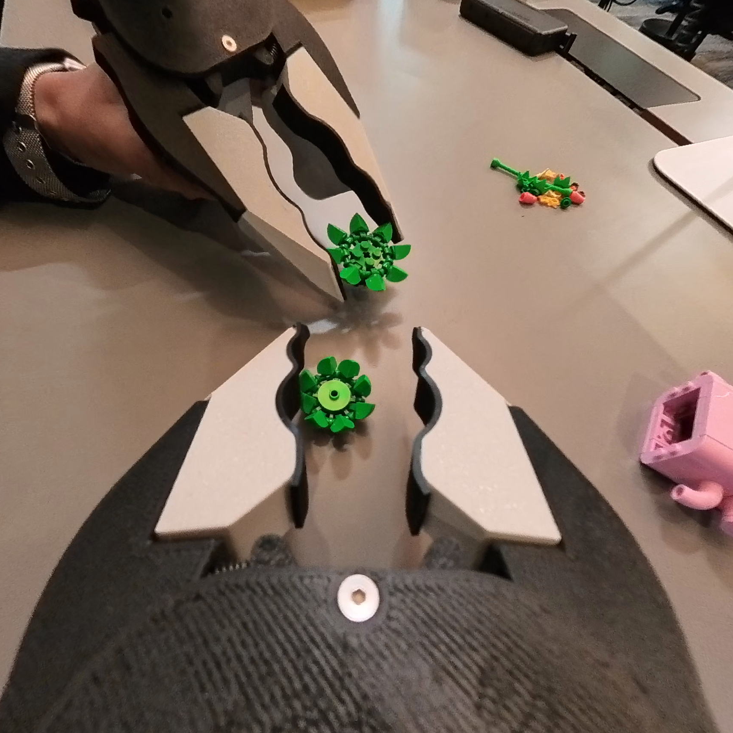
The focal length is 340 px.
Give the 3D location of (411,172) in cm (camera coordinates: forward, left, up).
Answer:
(27.7, -3.5, 15.8)

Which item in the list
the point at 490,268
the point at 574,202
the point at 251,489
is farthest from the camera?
the point at 574,202

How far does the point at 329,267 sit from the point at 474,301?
10.1 cm

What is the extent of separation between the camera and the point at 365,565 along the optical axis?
0.146m

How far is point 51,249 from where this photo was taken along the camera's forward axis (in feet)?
0.667

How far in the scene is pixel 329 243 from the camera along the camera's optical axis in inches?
9.01

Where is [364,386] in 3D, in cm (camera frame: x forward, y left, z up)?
(16.3, 0.1, -0.9)

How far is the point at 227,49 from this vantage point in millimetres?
138

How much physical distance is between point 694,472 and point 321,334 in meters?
0.191

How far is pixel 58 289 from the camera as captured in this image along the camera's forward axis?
191 mm

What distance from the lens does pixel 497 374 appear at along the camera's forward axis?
0.197 meters

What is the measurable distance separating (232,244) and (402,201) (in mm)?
129

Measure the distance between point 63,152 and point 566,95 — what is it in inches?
18.04

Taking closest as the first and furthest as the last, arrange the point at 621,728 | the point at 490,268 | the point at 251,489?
1. the point at 621,728
2. the point at 251,489
3. the point at 490,268

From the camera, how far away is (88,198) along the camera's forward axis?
0.713 ft

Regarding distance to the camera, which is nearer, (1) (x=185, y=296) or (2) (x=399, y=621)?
(2) (x=399, y=621)

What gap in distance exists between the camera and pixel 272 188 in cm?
15.4

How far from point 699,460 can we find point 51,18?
628 millimetres

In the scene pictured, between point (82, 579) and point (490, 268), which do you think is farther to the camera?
point (490, 268)

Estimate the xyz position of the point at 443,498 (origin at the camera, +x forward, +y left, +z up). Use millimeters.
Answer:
(69, -15, -26)

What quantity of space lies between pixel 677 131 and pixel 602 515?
18.88 inches

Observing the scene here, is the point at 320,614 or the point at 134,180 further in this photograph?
the point at 134,180

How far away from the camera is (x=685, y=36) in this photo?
125.9 cm
